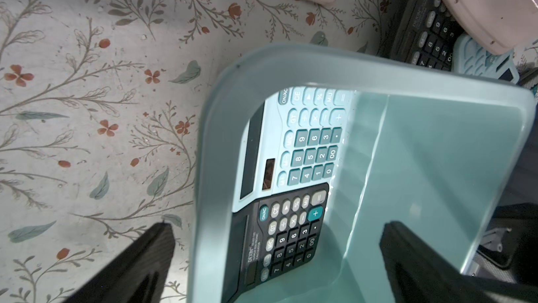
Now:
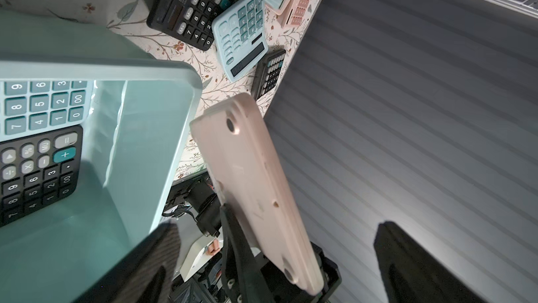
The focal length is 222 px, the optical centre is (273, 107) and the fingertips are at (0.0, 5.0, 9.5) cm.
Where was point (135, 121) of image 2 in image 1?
[382, 181]
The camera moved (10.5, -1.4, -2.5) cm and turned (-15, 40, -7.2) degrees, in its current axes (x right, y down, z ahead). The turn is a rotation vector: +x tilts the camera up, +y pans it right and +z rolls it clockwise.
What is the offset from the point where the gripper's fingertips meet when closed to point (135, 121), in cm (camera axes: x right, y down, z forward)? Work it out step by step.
Same point in image 1: (382, 181)
Lens distortion: small
Without the rotation = (382, 181) rotated by (15, -40, 7.2) degrees = (211, 118)
Parallax in x = 211 - 135 = 76 px
Pixels from centre = 211 - 273 = -62 px
Depth = (focal length · move right - pixels from centre · move ahead) / parallax = (222 · 10.5 - (-62) · (-2.5)) / 76 = (2331 - 155) / 76 = 2176 / 76 = 28.6 cm
Right of the camera = (x - centre x) · depth / focal length = (135 - 273) · 28.6 / 222 = -17.8 cm
Down from the camera = (y - centre y) · depth / focal length = (121 - 107) · 28.6 / 222 = 1.8 cm
From the fingertips = (right, down, depth) - fingertips = (-17.8, 1.8, 28.6) - (0.0, 5.0, 9.5) = (-17.8, -3.2, 19.1) cm
Would the fingertips close on that exact spot? no
